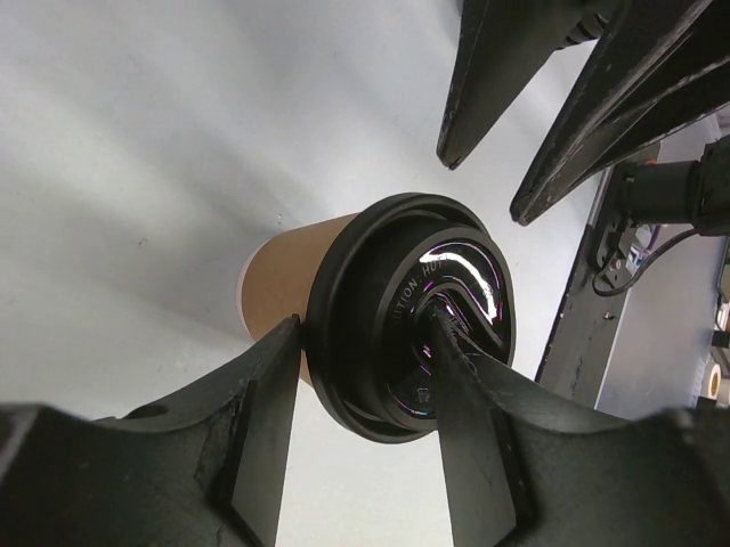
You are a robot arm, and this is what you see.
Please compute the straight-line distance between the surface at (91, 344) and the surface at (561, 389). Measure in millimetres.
about 393 millimetres
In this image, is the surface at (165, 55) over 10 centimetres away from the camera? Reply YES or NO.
YES
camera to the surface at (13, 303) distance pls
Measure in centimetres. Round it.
about 16 centimetres
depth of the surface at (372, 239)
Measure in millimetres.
about 140 millimetres
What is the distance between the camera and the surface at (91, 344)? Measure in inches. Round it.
about 7 inches
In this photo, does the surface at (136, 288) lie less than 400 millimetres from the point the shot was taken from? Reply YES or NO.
YES
